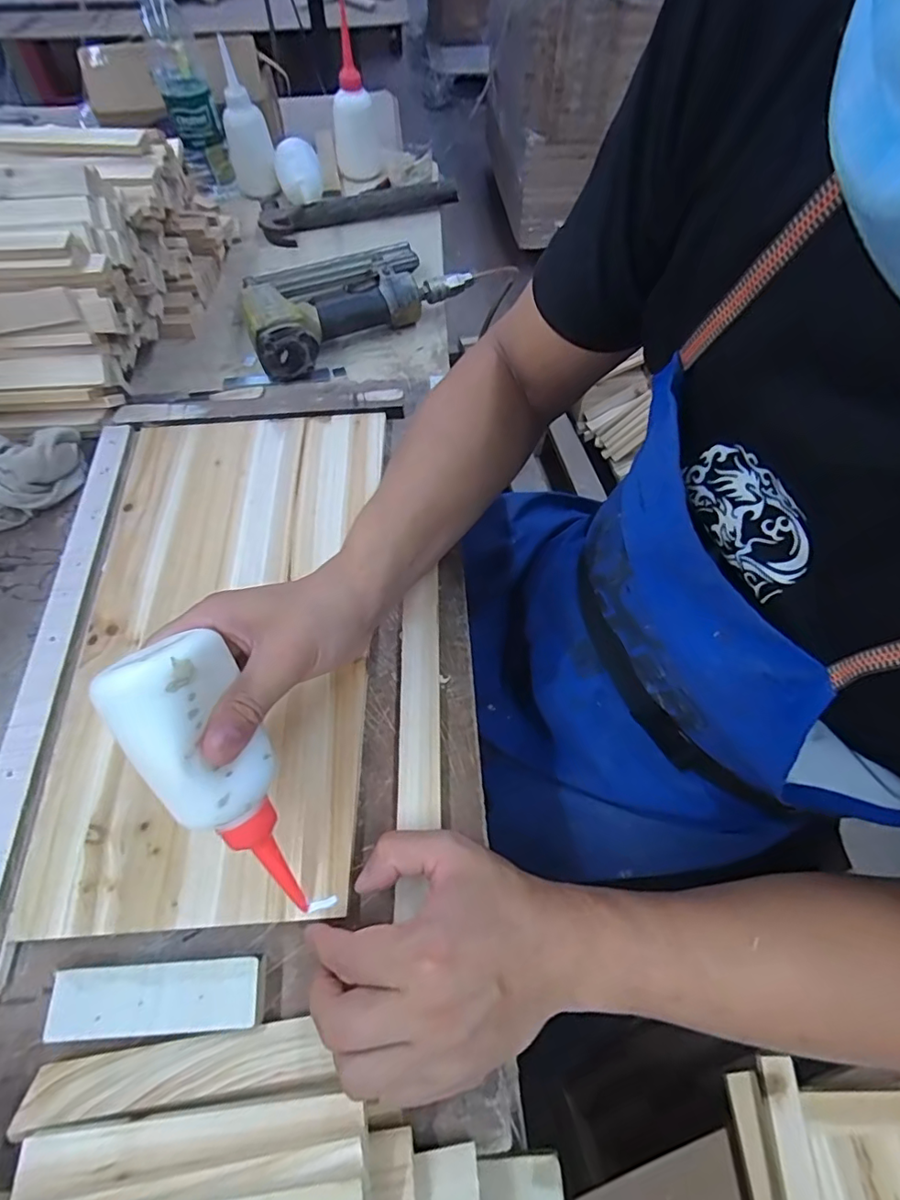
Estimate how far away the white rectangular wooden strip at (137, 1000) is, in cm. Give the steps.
Endpoints: (48, 1009), (260, 993)
Real size: about 11.5 cm
Apparent size = sqrt((260 - 48)^2 + (1009 - 993)^2) = 213 px
Focal length: about 530 px
Distance from the camera = focal length * real size / apparent size = 530 * 11.5 / 213 = 28.6 cm
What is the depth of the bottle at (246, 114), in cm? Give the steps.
Endpoints: (219, 35), (261, 202)
Real size: about 22.5 cm
Apparent size = sqrt((261 - 219)^2 + (202 - 35)^2) = 172 px
Distance from the camera = focal length * real size / apparent size = 530 * 22.5 / 172 = 69.3 cm
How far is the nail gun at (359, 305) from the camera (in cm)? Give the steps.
Endpoints: (248, 334), (476, 279)
Real size: about 27.1 cm
Apparent size = sqrt((476 - 248)^2 + (334 - 279)^2) = 235 px
Distance from the camera = focal length * real size / apparent size = 530 * 27.1 / 235 = 61.1 cm
